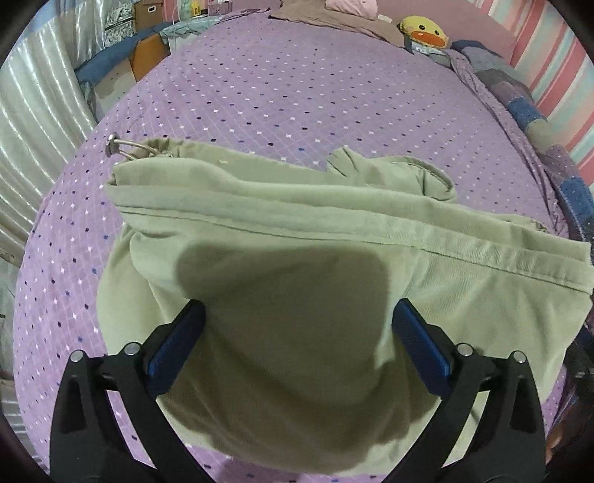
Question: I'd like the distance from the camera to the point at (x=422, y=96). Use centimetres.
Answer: 51.6 centimetres

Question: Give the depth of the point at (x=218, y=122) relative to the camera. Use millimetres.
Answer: 362 millimetres

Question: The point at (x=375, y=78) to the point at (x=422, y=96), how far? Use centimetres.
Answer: 15.6 centimetres

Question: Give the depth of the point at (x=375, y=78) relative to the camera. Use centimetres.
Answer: 50.9 centimetres

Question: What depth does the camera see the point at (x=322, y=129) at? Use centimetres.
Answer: 37.7 centimetres

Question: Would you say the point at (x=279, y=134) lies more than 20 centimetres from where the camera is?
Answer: Yes

